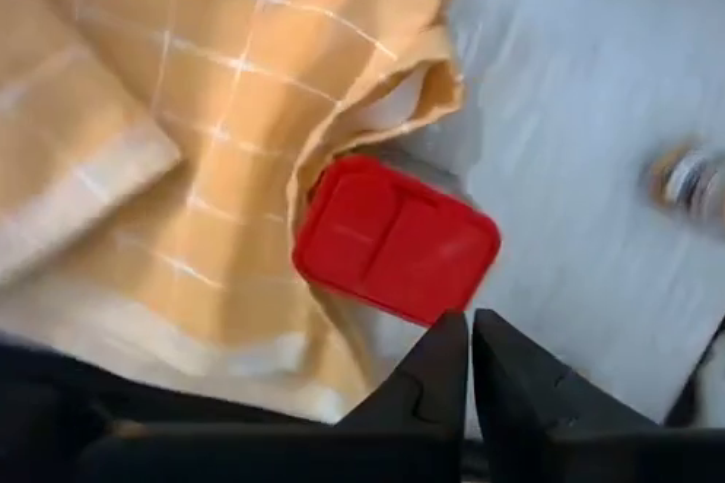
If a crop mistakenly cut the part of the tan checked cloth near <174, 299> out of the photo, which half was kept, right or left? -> right
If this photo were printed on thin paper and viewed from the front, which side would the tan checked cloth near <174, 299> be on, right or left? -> left
